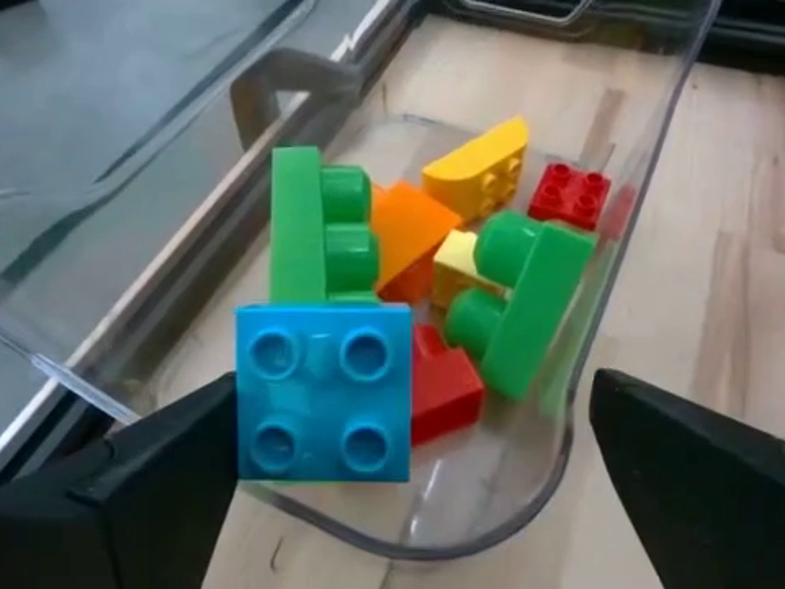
(1) The piled bricks @ 478,260 sit on which side of the fingers, left or right?
A) right B) left
Solution: A)
(2) find the forward offset of the piled bricks @ 478,260 from the fingertips along the approach axis
A) 5.5 cm B) 14.6 cm C) 8.9 cm D) 23.9 cm
Solution: C)
(3) Does the blue brick @ 324,395 sit on the left-hand side of the gripper in this picture?
A) Yes B) No
Solution: A)
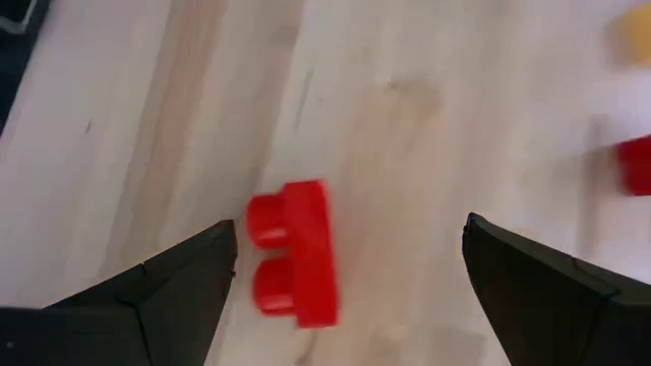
(4) The red brick @ 293,252 sits on which side of the fingers, left or right?
A) left B) right
Solution: A)
(5) find the forward offset of the red brick @ 293,252 from the fingertips along the approach axis
A) 3.5 cm B) 0.8 cm C) 1.7 cm
Solution: A)
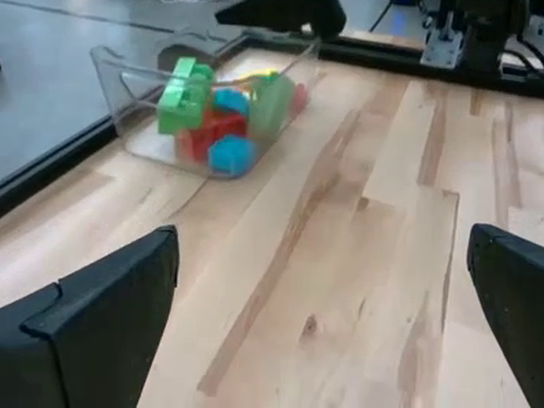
(6) The bricks @ 210,123 sit on which side of the fingers, left or right?
A) right B) left
Solution: B)
(7) find the forward offset of the bricks @ 210,123 from the fingertips along the approach axis
A) 115.3 cm B) 30.3 cm C) 59.1 cm
Solution: B)
